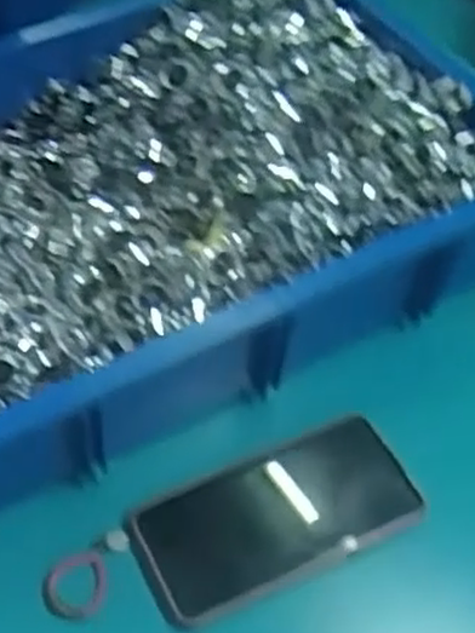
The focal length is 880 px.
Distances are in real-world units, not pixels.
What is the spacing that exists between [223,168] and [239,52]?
9.9cm

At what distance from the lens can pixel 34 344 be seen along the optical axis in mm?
510

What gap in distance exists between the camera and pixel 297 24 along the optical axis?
72.1 cm

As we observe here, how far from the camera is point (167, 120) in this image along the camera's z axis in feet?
2.16

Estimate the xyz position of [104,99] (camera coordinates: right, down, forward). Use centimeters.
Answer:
(-10.7, -17.5, 70.4)

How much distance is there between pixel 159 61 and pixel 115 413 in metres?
0.30

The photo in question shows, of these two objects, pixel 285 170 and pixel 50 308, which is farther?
pixel 285 170

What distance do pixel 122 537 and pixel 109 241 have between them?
19.0cm

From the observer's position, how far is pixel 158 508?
54.4 centimetres

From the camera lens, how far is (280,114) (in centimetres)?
68.3

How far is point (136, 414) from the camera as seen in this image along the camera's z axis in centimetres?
57.6

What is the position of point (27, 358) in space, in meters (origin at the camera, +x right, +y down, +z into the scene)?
(-0.124, 0.025, 0.509)

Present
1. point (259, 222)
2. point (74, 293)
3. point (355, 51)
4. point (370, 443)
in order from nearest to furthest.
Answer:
point (74, 293), point (370, 443), point (259, 222), point (355, 51)

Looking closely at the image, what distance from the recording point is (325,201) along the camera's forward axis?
0.62 meters

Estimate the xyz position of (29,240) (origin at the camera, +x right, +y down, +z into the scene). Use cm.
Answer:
(-13.4, -4.9, 55.6)

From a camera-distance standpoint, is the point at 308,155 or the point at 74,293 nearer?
the point at 74,293

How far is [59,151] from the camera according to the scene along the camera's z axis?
678 mm

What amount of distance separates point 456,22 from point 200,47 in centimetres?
54.9

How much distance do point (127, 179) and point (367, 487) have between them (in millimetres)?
283

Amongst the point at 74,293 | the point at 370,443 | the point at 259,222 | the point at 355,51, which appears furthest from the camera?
the point at 355,51

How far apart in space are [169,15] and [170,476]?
36.8cm

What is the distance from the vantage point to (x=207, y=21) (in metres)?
0.71
